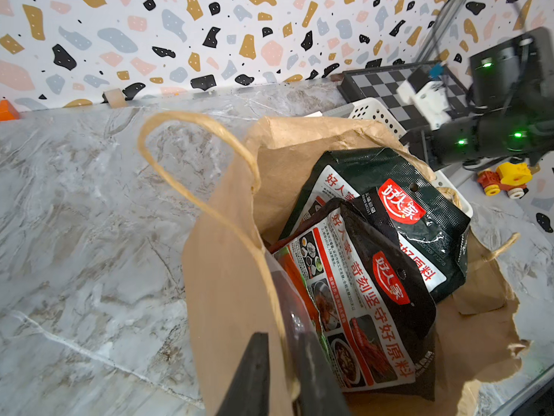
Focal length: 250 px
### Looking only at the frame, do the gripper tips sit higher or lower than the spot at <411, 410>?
higher

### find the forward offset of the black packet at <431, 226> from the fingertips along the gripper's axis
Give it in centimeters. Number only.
14.5

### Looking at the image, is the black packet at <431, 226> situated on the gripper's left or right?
right

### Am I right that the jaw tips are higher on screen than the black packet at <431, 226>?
no

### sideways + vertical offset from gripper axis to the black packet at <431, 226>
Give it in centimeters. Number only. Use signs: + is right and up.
[14.1, -4.2]

